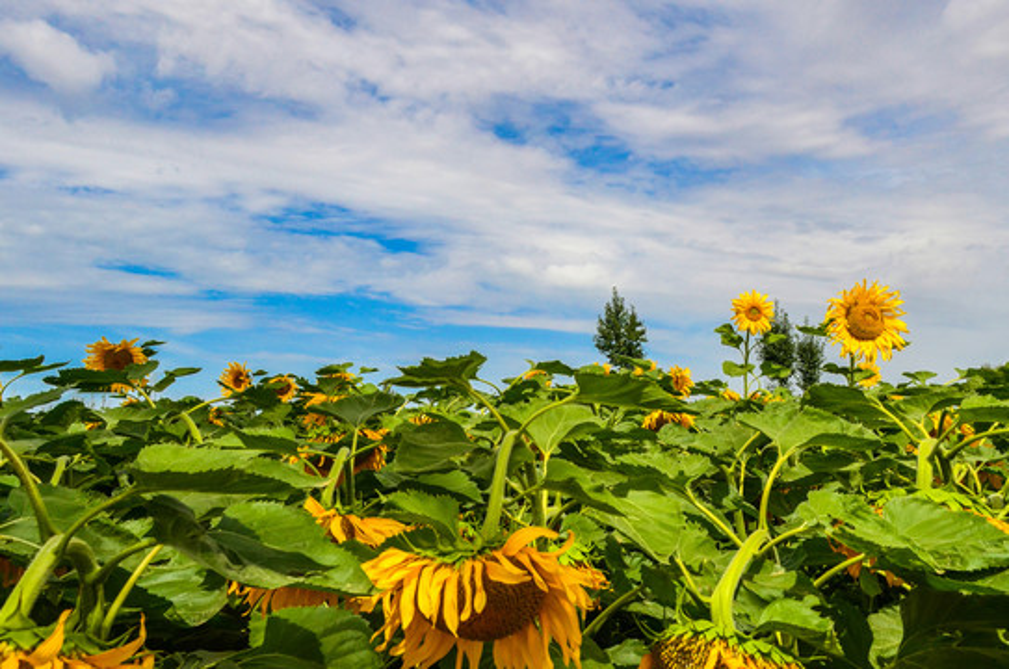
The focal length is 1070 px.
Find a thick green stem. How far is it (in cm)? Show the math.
Location: (498, 485)
Edges: (487, 539), (510, 430)
Apparent size = √((510 − 487)² + (539 − 430)²) = 111 px
Real size ≈ 13.9 cm
Depth = focal length × real size / apparent size = 1070 × 13.9 / 111 = 134.0 cm
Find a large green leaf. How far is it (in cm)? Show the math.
Location: (261, 547)
Edges: (155, 517), (370, 582)
Apparent size = √((370 − 155)² + (582 − 517)²) = 225 px
Real size ≈ 25.2 cm
Depth = focal length × real size / apparent size = 1070 × 25.2 / 225 = 119.8 cm
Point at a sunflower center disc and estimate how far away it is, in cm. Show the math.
Location: (500, 612)
Edges: (443, 630), (543, 591)
Apparent size = √((543 − 443)² + (630 − 591)²) = 107 px
Real size ≈ 13.7 cm
Depth = focal length × real size / apparent size = 1070 × 13.7 / 107 = 137.0 cm
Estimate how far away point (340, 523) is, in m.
1.538
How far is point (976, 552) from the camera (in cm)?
138.0
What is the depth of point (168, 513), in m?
1.092
